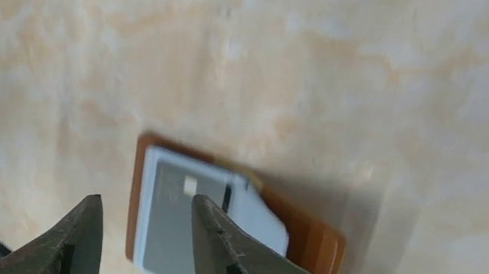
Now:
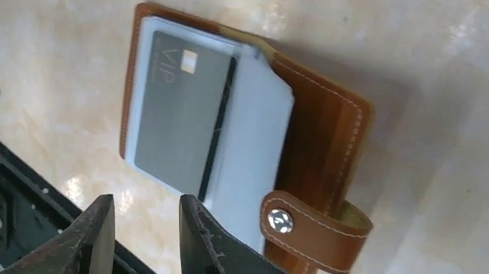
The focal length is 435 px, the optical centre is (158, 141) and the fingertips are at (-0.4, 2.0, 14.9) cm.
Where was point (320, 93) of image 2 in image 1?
[304, 225]
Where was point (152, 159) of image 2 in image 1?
[160, 263]
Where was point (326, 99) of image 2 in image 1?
[310, 230]
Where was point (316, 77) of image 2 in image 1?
[298, 210]
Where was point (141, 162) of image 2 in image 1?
[149, 264]
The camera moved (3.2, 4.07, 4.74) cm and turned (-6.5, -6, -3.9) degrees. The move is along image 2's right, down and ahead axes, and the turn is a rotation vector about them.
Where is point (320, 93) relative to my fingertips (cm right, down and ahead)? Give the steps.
Same point in image 1: (304, 225)
Lens distortion: small
Without the rotation = (304, 225) rotated by (6.5, 6, 3.9) degrees = (349, 189)
Disparity in y = 189 - 93 = 96 px
Pixels from centre = 189 - 141 = 48 px
Depth = (focal length * move down - pixels from centre * move ahead) / disparity = (435 * 4.07 - 48 * 4.74) / 96 = (1770.45 - 227.52) / 96 = 1542.93 / 96 = 16.1 cm
Right of the camera = (x - centre x) * depth / focal length = (320 - 158) * 16.1 / 435 = 6.0 cm
Down from the camera = (y - centre y) * depth / focal length = (93 - 141) * 16.1 / 435 = -1.8 cm
Offset = (right, down, depth) - fingertips = (6.0, -1.8, 16.1) - (-0.4, 2.0, 14.9) = (6.4, -3.8, 1.2) cm
Would the fingertips close on that exact spot? no
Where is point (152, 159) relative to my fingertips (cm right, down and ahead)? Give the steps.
Same point in image 1: (160, 263)
Lens distortion: small
Without the rotation = (160, 263) rotated by (6.5, 6, 3.9) degrees = (199, 213)
Disparity in y = 213 - 159 = 54 px
Pixels from centre = 213 - 141 = 72 px
Depth = (focal length * move down - pixels from centre * move ahead) / disparity = (435 * 4.07 - 72 * 4.74) / 54 = (1770.45 - 341.28) / 54 = 1429.17 / 54 = 26.5 cm
Right of the camera = (x - centre x) * depth / focal length = (152 - 158) * 26.5 / 435 = -0.4 cm
Down from the camera = (y - centre y) * depth / focal length = (159 - 141) * 26.5 / 435 = 1.1 cm
Offset = (right, down, depth) - fingertips = (-0.4, 1.1, 26.5) - (-0.4, 2.0, 14.9) = (0.0, -0.9, 11.6) cm
Would the fingertips close on that exact spot? no
